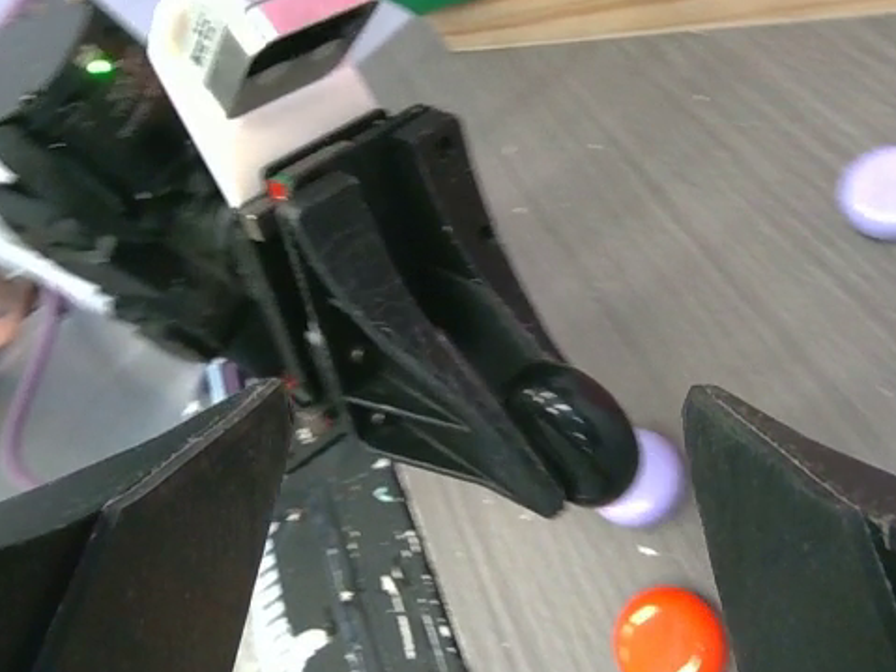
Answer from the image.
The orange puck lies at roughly 32.2cm from the camera.
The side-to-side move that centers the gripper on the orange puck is 7.9cm right.
